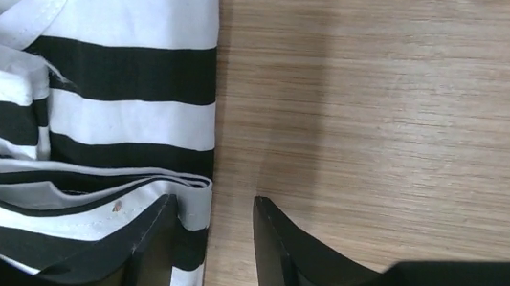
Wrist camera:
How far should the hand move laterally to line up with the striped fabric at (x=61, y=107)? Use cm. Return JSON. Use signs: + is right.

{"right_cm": -5.5}

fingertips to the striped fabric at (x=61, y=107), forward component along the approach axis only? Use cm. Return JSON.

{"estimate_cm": 2.0}

